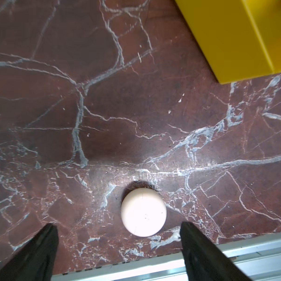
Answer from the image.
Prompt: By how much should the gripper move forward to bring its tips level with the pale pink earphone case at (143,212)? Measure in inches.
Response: 2.0

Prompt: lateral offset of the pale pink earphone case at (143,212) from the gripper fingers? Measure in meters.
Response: right 0.026

